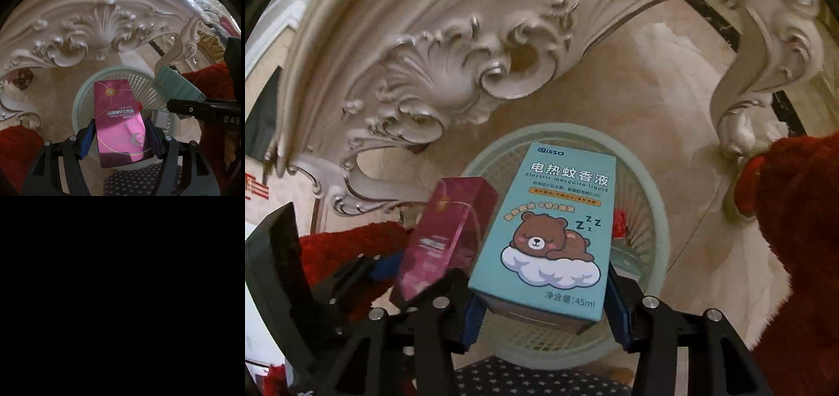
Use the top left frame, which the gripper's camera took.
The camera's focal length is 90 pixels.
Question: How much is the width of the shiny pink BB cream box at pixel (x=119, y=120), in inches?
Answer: 2.1 in

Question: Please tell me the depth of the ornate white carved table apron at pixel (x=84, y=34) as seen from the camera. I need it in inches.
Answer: 4.6 in

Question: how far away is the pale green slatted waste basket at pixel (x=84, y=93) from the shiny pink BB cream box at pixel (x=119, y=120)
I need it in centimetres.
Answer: 13.5 cm

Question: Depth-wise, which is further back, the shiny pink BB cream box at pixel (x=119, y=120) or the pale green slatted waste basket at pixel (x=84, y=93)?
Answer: the pale green slatted waste basket

